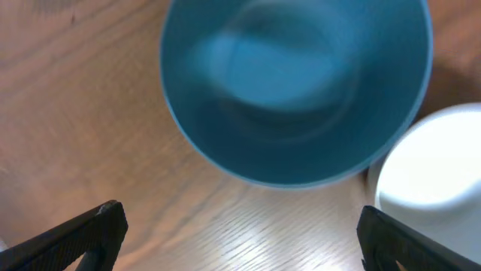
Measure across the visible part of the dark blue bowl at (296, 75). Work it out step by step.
Real size ≈ 16.3 cm
Edges: (164, 93), (424, 93)
Size in pixels = 424 − 164 = 260 px
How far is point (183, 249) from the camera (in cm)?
24.3
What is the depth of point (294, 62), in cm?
21.1
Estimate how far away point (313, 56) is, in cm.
20.8
